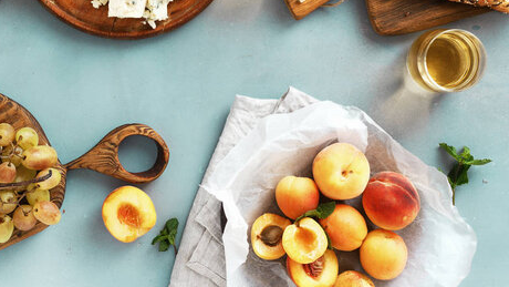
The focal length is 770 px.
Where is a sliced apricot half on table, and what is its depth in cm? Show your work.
Pixel: (128, 213)
Edges: (127, 185), (128, 242)
Size in pixels = sqrt((128 - 127)^2 + (242 - 185)^2) = 57 px
True size ≈ 5.6 cm
Distance from the camera = focal length * true size / size in pixels = 770 * 5.6 / 57 = 75.6 cm
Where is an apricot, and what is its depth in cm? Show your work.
Pixel: (341, 171)
Edges: (324, 147), (357, 195)
Size in pixels = sqrt((357 - 324)^2 + (195 - 147)^2) = 58 px
True size ≈ 5.5 cm
Distance from the camera = focal length * true size / size in pixels = 770 * 5.5 / 58 = 73.0 cm
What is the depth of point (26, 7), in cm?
79.9
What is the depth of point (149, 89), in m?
0.805
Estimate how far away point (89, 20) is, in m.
0.783
